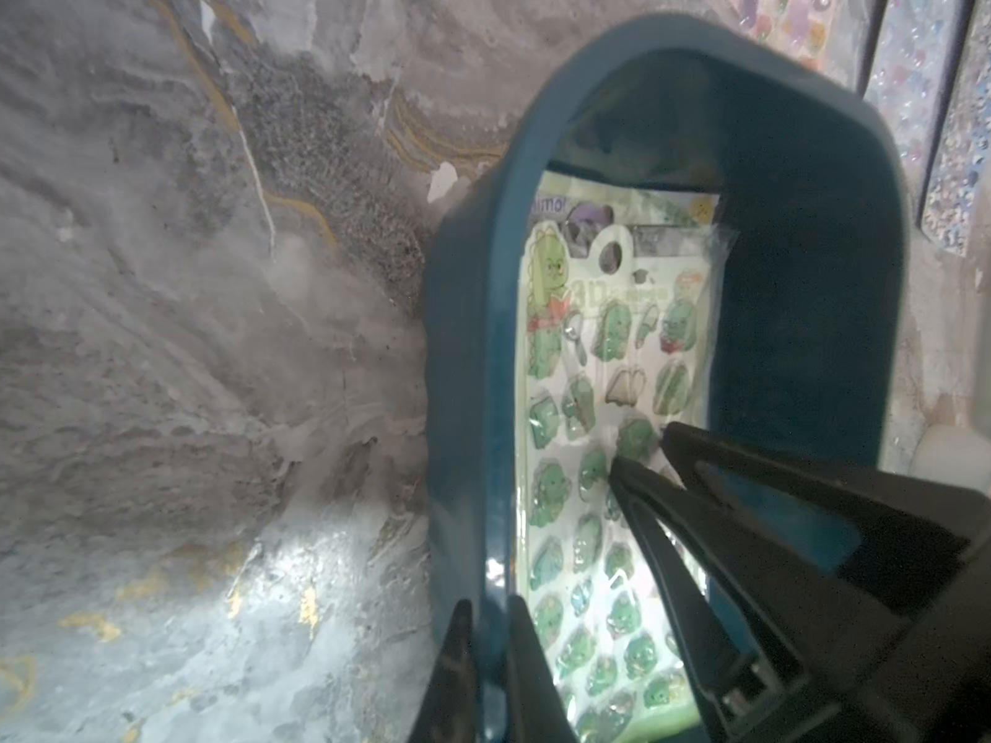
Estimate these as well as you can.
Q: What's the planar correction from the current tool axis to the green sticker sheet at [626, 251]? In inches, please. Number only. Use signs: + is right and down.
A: [+1.8, -2.4]
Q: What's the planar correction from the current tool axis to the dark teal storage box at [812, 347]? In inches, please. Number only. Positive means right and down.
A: [+4.6, -1.2]
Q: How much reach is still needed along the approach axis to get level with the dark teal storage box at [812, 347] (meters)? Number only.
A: 0.076
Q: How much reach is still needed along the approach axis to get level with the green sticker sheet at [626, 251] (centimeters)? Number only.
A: 8.4
